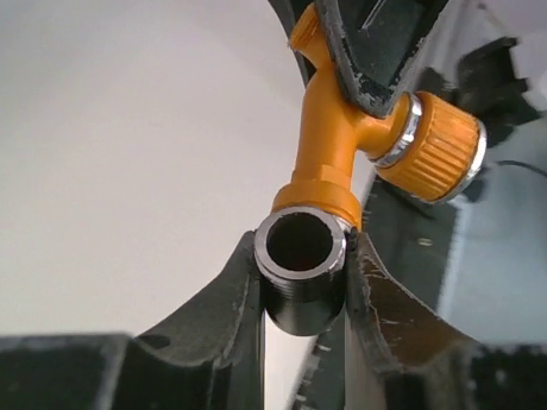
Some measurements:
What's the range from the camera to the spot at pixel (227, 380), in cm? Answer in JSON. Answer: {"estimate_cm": 7.3}
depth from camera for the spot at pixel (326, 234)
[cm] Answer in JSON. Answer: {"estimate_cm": 13.3}
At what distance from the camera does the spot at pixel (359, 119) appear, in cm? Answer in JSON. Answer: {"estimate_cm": 17.5}
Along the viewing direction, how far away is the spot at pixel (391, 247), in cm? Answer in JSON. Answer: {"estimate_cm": 51.4}
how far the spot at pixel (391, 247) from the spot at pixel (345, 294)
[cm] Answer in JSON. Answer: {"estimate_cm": 39.6}
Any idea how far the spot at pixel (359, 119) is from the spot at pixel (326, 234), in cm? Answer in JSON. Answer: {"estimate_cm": 5.8}
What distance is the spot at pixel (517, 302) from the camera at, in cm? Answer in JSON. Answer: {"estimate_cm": 58.6}
